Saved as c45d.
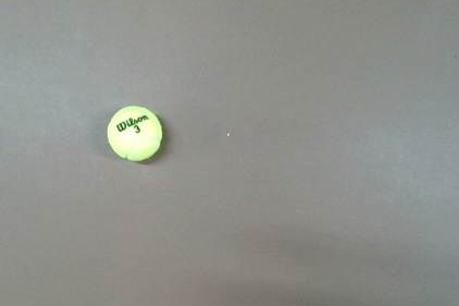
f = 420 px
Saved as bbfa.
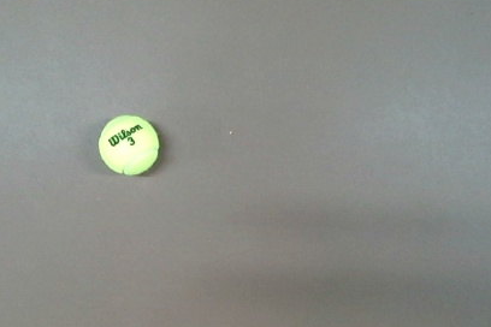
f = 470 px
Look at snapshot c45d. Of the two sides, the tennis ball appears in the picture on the left.
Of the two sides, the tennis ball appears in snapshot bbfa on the left.
